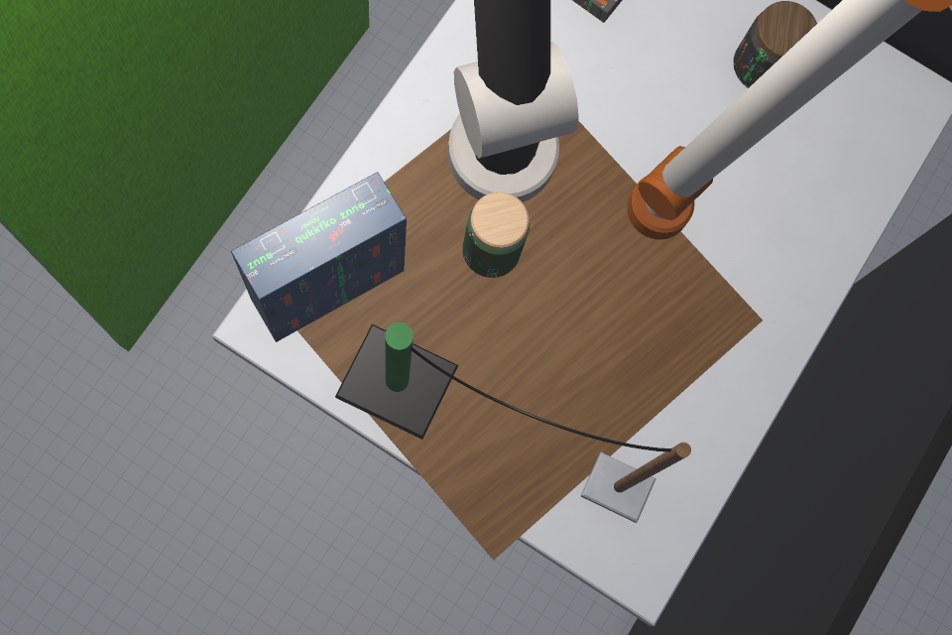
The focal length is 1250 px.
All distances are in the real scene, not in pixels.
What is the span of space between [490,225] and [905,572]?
1.332m

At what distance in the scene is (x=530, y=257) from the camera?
1.445 metres

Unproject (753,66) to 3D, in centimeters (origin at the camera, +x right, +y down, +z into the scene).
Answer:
(32.4, -29.2, 146.5)

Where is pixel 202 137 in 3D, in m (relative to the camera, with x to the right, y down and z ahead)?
(-0.429, -0.283, 1.970)

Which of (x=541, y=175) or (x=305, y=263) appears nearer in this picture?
(x=305, y=263)

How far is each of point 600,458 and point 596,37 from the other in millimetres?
513

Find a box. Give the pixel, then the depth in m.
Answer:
(324, 256), 1.228 m

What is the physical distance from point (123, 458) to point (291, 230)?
1.129 metres

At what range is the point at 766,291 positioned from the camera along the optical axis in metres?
1.457

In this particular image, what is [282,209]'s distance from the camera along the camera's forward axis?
7.690 ft

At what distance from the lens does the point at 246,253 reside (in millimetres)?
1224

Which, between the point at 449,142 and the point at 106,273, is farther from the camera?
the point at 106,273

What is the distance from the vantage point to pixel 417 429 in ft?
4.508

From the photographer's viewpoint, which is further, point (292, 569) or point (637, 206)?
point (292, 569)

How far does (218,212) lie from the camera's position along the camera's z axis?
2.265m

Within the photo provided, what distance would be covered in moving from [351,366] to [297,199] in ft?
3.354

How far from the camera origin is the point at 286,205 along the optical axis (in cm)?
234.6

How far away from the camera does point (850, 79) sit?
1.528 metres
